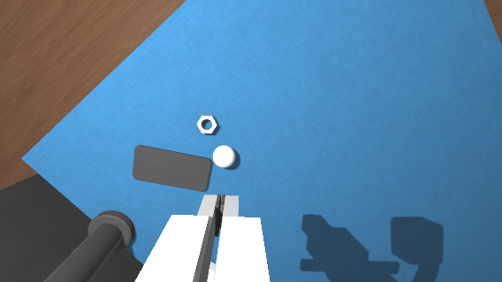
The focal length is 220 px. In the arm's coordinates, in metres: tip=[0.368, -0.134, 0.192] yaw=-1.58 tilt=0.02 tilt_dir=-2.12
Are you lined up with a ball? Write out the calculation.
Ball: at (224, 156)
Spot straight below the gripper: (230, 131)
Offset right in the image: about -0.010 m
Offset up in the image: about -0.038 m
Image right, in the arm's axes = (cos(yaw), sin(yaw)) = (cos(-1.58), sin(-1.58)) = (-0.009, -1.000)
Image up, in the arm's axes = (-sin(yaw), cos(yaw)) = (1.000, -0.009)
Move = offset right * image right + offset up * image up = -0.010 * (-0.009, -1.000) + (-0.038) * (1.000, -0.009) = (-0.038, 0.010) m
Target = tip + move = (0.368, -0.134) + (-0.038, 0.010) = (0.330, -0.124) m
Distance to move = sqrt((-0.038)^2 + 0.010^2) = 0.039 m
Lined up (within 0.02 m)? 0.039 >= 0.02, so no
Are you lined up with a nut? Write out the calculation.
Nut: at (202, 127)
Spot straight below the gripper: (230, 131)
Offset right in the image: about -0.051 m
Offset up in the image: about 0.009 m
Image right, in the arm's axes = (cos(yaw), sin(yaw)) = (cos(-1.58), sin(-1.58)) = (-0.009, -1.000)
Image up, in the arm's axes = (-sin(yaw), cos(yaw)) = (1.000, -0.009)
Move = offset right * image right + offset up * image up = -0.051 * (-0.009, -1.000) + 0.009 * (1.000, -0.009) = (0.009, 0.051) m
Target = tip + move = (0.368, -0.134) + (0.009, 0.051) = (0.377, -0.083) m
Distance to move = sqrt(0.009^2 + 0.051^2) = 0.052 m
Lined up (within 0.02 m)? 0.052 >= 0.02, so no
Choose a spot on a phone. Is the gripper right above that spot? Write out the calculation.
Phone: at (171, 168)
Spot straight below the gripper: (230, 131)
Offset right in the image: about -0.115 m
Offset up in the image: about -0.076 m
Image right, in the arm's axes = (cos(yaw), sin(yaw)) = (cos(-1.58), sin(-1.58)) = (-0.009, -1.000)
Image up, in the arm's axes = (-sin(yaw), cos(yaw)) = (1.000, -0.009)
Move = offset right * image right + offset up * image up = -0.115 * (-0.009, -1.000) + (-0.076) * (1.000, -0.009) = (-0.075, 0.116) m
Target = tip + move = (0.368, -0.134) + (-0.075, 0.116) = (0.293, -0.018) m
Distance to move = sqrt((-0.075)^2 + 0.116^2) = 0.138 m
Lined up (within 0.02 m)? 0.138 >= 0.02, so no
